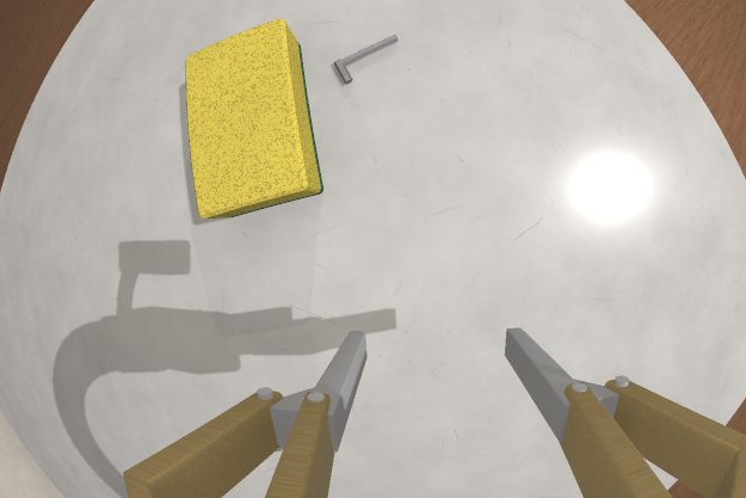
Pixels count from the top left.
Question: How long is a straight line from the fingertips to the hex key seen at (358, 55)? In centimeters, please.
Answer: 18.0 cm

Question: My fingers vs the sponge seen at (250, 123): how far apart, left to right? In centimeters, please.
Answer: left: 10.0 cm

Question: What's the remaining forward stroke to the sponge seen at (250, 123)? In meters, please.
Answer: 0.031 m

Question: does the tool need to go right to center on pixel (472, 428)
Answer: yes

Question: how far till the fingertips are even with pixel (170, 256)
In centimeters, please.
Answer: 6.7 cm

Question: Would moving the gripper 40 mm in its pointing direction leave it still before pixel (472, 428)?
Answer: yes

